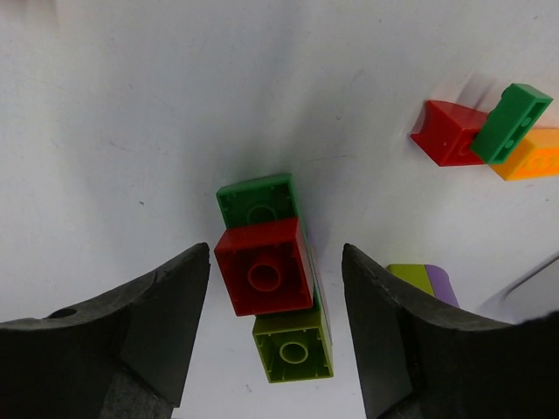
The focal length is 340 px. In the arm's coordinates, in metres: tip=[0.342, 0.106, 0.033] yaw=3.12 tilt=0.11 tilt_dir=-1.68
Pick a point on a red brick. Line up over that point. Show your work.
Red brick: at (264, 266)
Going straight down, the gripper lands at: (274, 250)
Offset right in the picture: about -0.003 m
Offset up in the picture: about 0.004 m
Picture right, in the arm's axes = (cos(yaw), sin(yaw)) = (cos(3.12), sin(3.12)) = (-1.000, 0.022)
Picture up, in the arm's axes = (-sin(yaw), cos(yaw)) = (-0.022, -1.000)
Move = offset right * picture right + offset up * picture up = -0.003 * (-1.000, 0.022) + 0.004 * (-0.022, -1.000) = (0.003, -0.004) m
New position = tip + move = (0.342, 0.106) + (0.003, -0.004) = (0.345, 0.102) m
Length of the move = sqrt(0.003^2 + (-0.004)^2) = 0.005 m
Already lined up (within 0.02 m)? 0.005 < 0.02, so yes
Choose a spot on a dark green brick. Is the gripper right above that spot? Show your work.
Dark green brick: at (255, 199)
Going straight down, the gripper lands at: (274, 250)
Offset right in the picture: about -0.007 m
Offset up in the picture: about 0.019 m
Picture right, in the arm's axes = (cos(yaw), sin(yaw)) = (cos(3.12), sin(3.12)) = (-1.000, 0.022)
Picture up, in the arm's axes = (-sin(yaw), cos(yaw)) = (-0.022, -1.000)
Move = offset right * picture right + offset up * picture up = -0.007 * (-1.000, 0.022) + 0.019 * (-0.022, -1.000) = (0.007, -0.019) m
New position = tip + move = (0.342, 0.106) + (0.007, -0.019) = (0.349, 0.087) m
Length of the move = sqrt(0.007^2 + (-0.019)^2) = 0.02025 m
Lined up (within 0.02 m)? 0.02025 >= 0.02, so no
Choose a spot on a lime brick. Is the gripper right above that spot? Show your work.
Lime brick: at (294, 345)
Going straight down, the gripper lands at: (274, 250)
Offset right in the picture: about 0.010 m
Offset up in the picture: about -0.044 m
Picture right, in the arm's axes = (cos(yaw), sin(yaw)) = (cos(3.12), sin(3.12)) = (-1.000, 0.022)
Picture up, in the arm's axes = (-sin(yaw), cos(yaw)) = (-0.022, -1.000)
Move = offset right * picture right + offset up * picture up = 0.010 * (-1.000, 0.022) + (-0.044) * (-0.022, -1.000) = (-0.009, 0.044) m
New position = tip + move = (0.342, 0.106) + (-0.009, 0.044) = (0.333, 0.150) m
Length of the move = sqrt((-0.009)^2 + 0.044^2) = 0.045 m
Lined up (within 0.02 m)? 0.045 >= 0.02, so no
